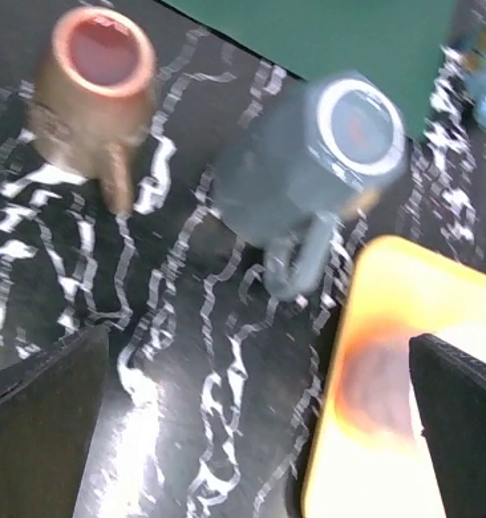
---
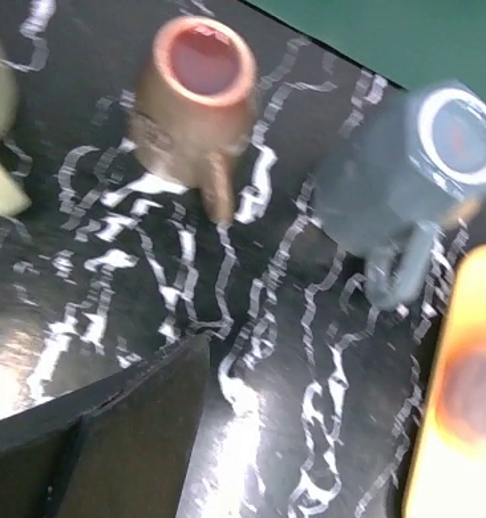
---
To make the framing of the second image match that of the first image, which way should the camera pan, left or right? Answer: right
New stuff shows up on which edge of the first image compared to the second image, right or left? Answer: right
